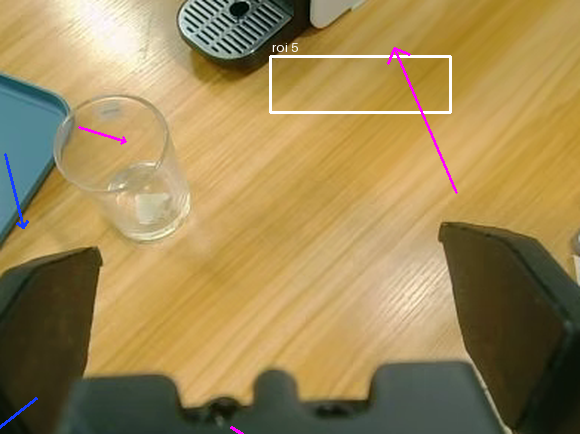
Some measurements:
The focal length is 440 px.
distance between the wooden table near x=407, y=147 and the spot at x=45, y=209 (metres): 0.298
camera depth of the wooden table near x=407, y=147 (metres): 0.377
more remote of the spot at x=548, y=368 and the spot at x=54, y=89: spot at x=54, y=89
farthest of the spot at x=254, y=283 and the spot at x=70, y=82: spot at x=70, y=82
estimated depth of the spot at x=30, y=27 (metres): 0.430
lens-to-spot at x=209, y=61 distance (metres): 0.414
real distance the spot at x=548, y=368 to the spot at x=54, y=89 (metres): 0.434
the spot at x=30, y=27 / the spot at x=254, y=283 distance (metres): 0.331
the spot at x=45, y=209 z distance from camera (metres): 0.349
